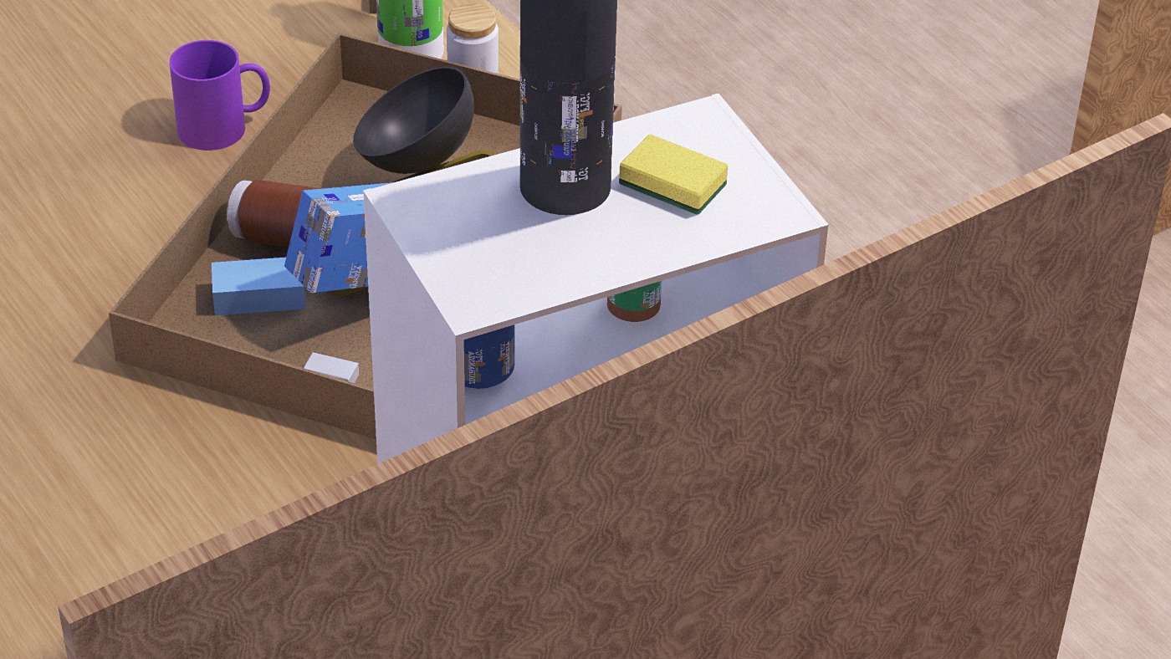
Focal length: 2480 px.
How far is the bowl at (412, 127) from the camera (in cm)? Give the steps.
Actual size ≈ 15.3 cm
Endpoints: (366, 159), (470, 89)
Apparent size = √((470 - 366)² + (159 - 89)²) = 125 px
Distance = focal length × actual size / apparent size = 2480 × 15.3 / 125 = 303.6 cm
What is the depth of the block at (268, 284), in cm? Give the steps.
Actual size ≈ 10.4 cm
Endpoints: (212, 289), (300, 282)
Apparent size = √((300 - 212)² + (289 - 282)²) = 88 px
Distance = focal length × actual size / apparent size = 2480 × 10.4 / 88 = 293.1 cm
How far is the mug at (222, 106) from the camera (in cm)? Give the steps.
Actual size ≈ 13.7 cm
Endpoints: (215, 40), (227, 146)
Apparent size = √((227 - 215)² + (146 - 40)²) = 107 px
Distance = focal length × actual size / apparent size = 2480 × 13.7 / 107 = 317.5 cm
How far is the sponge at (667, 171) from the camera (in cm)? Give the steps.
Actual size ≈ 9.5 cm
Endpoints: (627, 155), (719, 192)
Apparent size = √((719 - 627)² + (192 - 155)²) = 99 px
Distance = focal length × actual size / apparent size = 2480 × 9.5 / 99 = 238.0 cm
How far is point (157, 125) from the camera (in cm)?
322.6
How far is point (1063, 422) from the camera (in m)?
2.548
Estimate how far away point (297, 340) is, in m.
2.920
